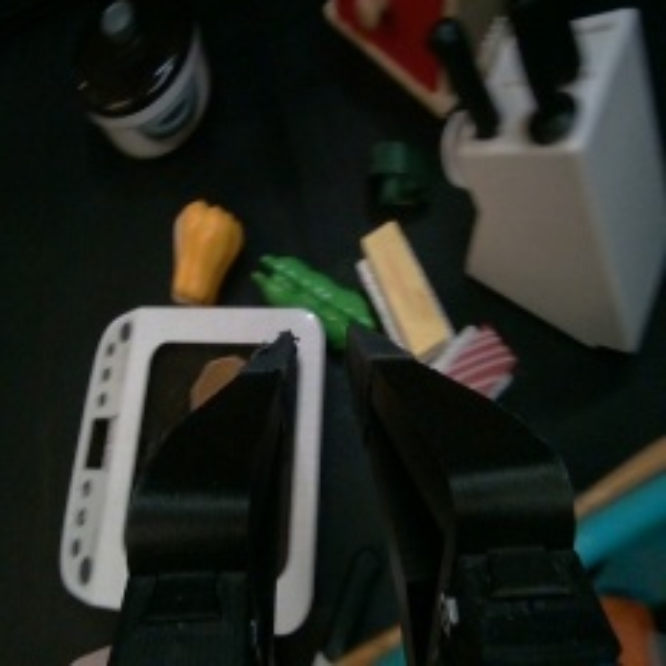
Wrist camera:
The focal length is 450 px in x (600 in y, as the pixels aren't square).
Input: If the green pea pod and the wooden block at (425, 330) were packed in a box in reverse order from how the photo shows them, which side would the green pea pod be on, right or left?
(A) right (B) left
Output: A
Input: Suppose the green pea pod was accidentally set down in the wooden block at (425, 330)'s spot. To return it, should it go right or left in this view?
(A) right (B) left
Output: B
